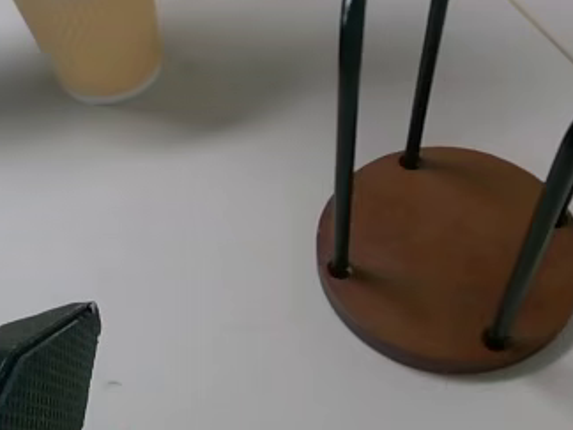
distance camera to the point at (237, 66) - 364 millimetres.
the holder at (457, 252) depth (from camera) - 276 millimetres.
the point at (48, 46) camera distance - 327 millimetres.
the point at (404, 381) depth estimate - 253 millimetres.
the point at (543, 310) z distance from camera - 258 millimetres.
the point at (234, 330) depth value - 267 millimetres.
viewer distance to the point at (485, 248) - 276 millimetres.
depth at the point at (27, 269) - 290 millimetres.
